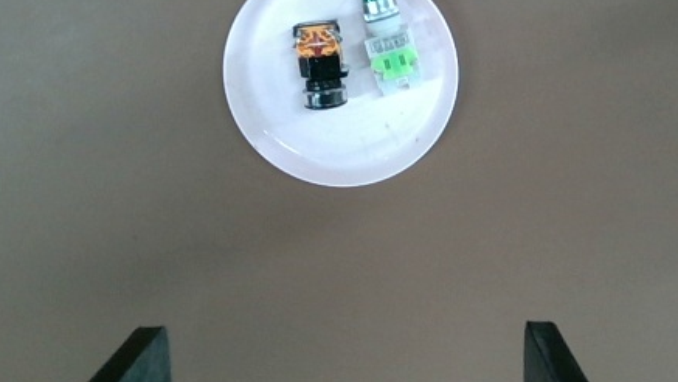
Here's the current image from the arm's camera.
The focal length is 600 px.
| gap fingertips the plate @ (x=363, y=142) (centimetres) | 34 |
